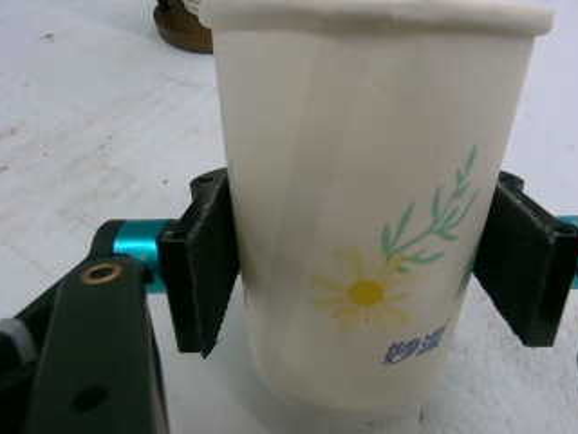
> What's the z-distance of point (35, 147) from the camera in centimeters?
approx. 20.3 cm
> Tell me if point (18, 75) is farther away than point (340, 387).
yep
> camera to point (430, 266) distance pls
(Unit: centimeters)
approx. 7.4 cm
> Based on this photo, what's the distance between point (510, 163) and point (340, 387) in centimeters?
approx. 13.0 cm
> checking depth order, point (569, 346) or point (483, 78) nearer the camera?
point (483, 78)
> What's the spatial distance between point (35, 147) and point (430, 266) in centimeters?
approx. 20.4 cm
